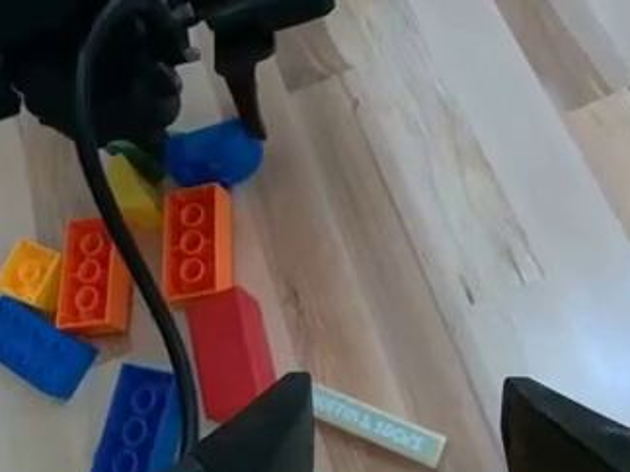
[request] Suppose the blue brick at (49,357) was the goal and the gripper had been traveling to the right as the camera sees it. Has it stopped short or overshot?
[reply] overshot
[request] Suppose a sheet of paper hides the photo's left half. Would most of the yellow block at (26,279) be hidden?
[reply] yes
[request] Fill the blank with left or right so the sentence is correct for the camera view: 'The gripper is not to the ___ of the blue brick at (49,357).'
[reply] left
